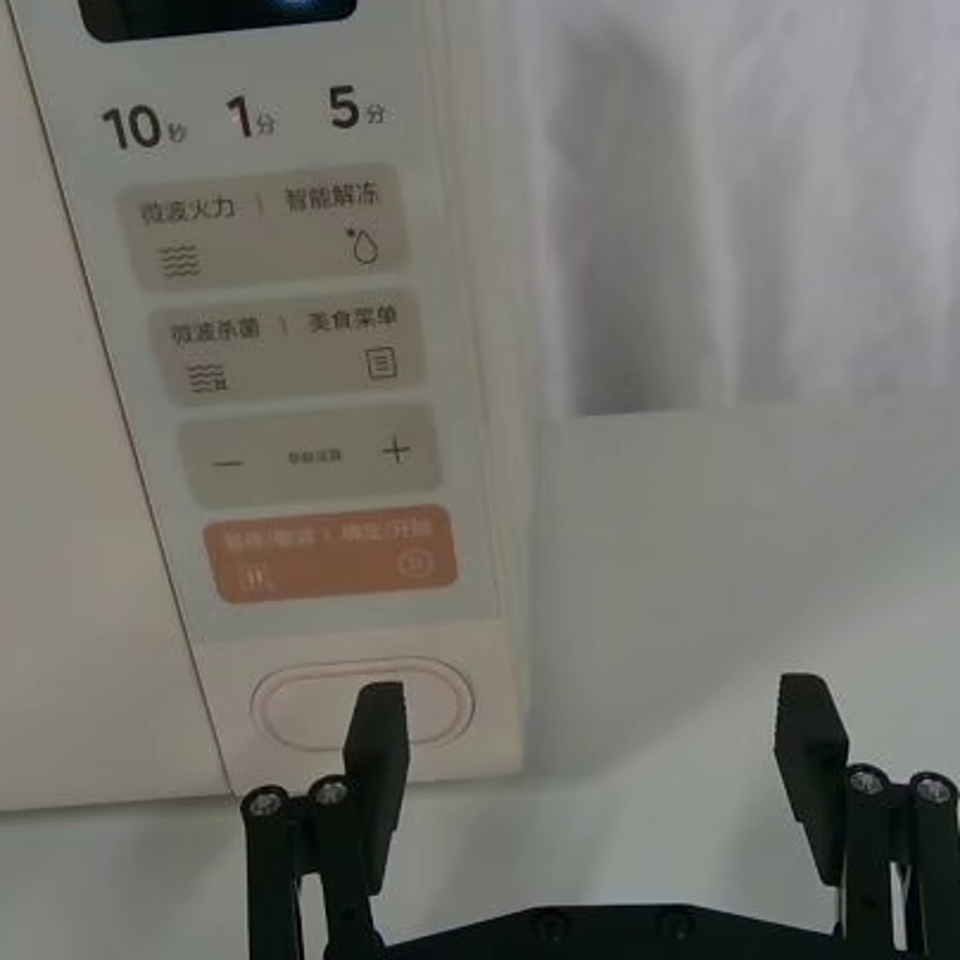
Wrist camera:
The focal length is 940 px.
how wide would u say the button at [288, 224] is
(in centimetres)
2.1 cm
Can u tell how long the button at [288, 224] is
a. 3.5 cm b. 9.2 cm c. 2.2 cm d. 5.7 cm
d
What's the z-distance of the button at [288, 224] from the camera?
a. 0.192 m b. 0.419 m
a
